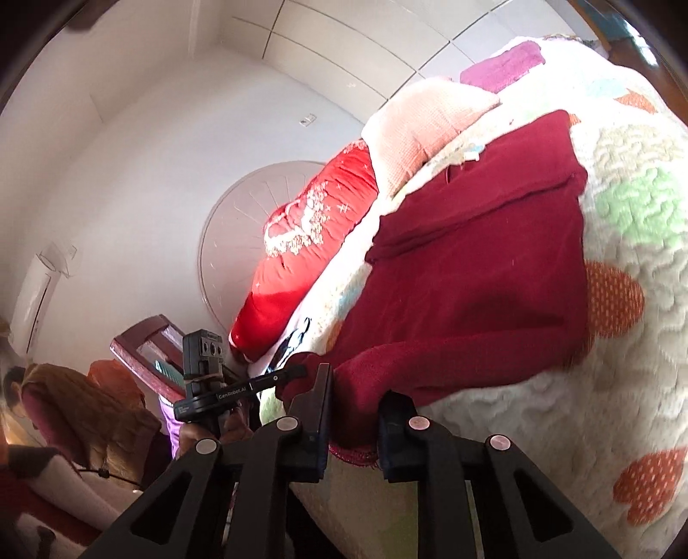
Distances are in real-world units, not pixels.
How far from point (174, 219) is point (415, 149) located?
1654mm

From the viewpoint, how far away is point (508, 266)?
18.8cm

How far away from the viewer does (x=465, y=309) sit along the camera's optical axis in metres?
0.211

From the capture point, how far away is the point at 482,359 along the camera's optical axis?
11.4 centimetres

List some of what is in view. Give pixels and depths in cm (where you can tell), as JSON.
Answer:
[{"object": "pale pink pillow", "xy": [426, 125], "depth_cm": 50.0}, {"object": "chair", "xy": [146, 353]}, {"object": "blanket", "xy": [637, 241]}, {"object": "garment", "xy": [473, 275], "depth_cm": 22.1}]

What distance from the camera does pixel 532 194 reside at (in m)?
0.194

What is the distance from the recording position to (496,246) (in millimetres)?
212

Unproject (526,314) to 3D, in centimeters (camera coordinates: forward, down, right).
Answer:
(15.2, 0.6, 12.5)

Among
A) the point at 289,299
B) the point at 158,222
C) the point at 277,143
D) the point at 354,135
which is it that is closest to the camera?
the point at 289,299

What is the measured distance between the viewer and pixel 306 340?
21.42 inches

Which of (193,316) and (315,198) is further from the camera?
(193,316)

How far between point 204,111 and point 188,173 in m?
0.664

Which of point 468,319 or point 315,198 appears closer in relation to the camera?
point 468,319

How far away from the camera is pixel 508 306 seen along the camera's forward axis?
169 millimetres

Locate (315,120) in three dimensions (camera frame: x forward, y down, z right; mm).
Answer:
(1944, -1657, -271)

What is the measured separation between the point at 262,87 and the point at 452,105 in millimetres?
2258

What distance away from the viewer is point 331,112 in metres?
2.015

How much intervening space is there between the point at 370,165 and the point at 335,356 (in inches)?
27.50
